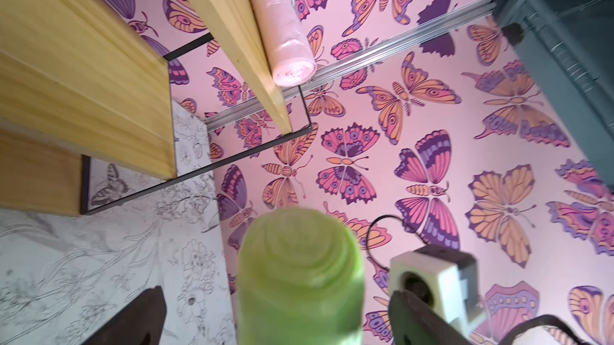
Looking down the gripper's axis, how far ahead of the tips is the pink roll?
21.7 cm in the pointing direction.
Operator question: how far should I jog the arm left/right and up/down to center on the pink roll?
Adjust 0.8 cm right and 8.1 cm up.
